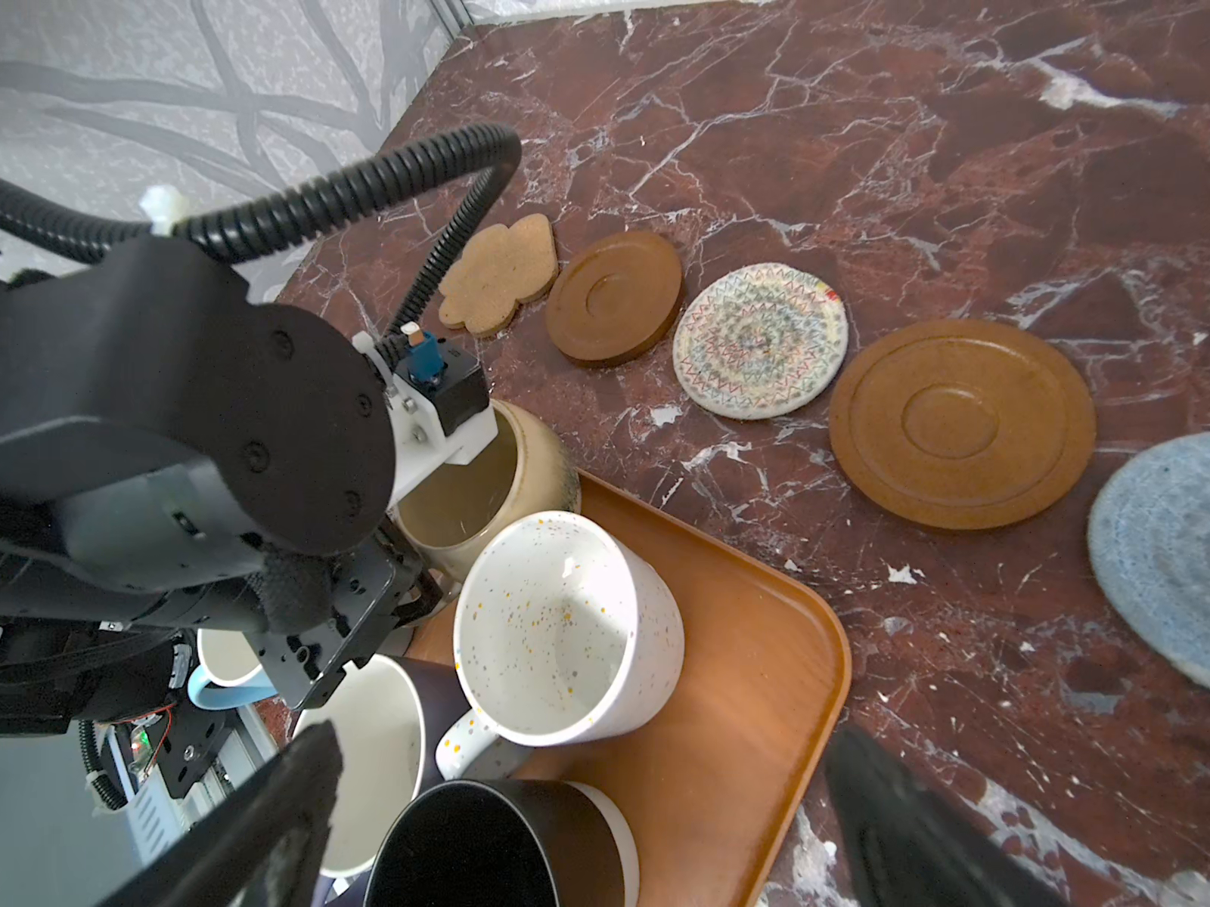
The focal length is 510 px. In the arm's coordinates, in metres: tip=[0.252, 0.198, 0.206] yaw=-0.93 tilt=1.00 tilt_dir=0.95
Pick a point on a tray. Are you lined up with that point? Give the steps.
Tray: pixel (708, 776)
Spot straight below the gripper: (741, 735)
Error right in the image ≈ -0.018 m
Error up in the image ≈ -0.016 m
Image right, in the arm's axes = (cos(yaw), sin(yaw)) = (cos(-0.93), sin(-0.93)) = (0.598, -0.802)
Image up, in the arm's axes = (-sin(yaw), cos(yaw)) = (0.802, 0.598)
Move = error right · image right + error up · image up = -0.018 · (0.598, -0.802) + (-0.016) · (0.802, 0.598) = (-0.024, 0.005) m
Target = tip + move = (0.252, 0.198) + (-0.024, 0.005) = (0.228, 0.203) m
Distance to move = √((-0.024)² + 0.005²) = 0.025 m
Lined up (within 0.02 m)? 0.025 ≥ 0.02, so no
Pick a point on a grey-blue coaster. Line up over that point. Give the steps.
Grey-blue coaster: pixel (1166, 552)
Spot straight below the gripper: (741, 735)
Error right in the image ≈ 0.180 m
Error up in the image ≈ 0.062 m
Image right, in the arm's axes = (cos(yaw), sin(yaw)) = (cos(-0.93), sin(-0.93)) = (0.598, -0.802)
Image up, in the arm's axes = (-sin(yaw), cos(yaw)) = (0.802, 0.598)
Move = error right · image right + error up · image up = 0.180 · (0.598, -0.802) + 0.062 · (0.802, 0.598) = (0.157, -0.107) m
Target = tip + move = (0.252, 0.198) + (0.157, -0.107) = (0.409, 0.091) m
Distance to move = √(0.157² + (-0.107)²) = 0.190 m
Lined up already (within 0.02 m)? 0.190 ≥ 0.02, so no
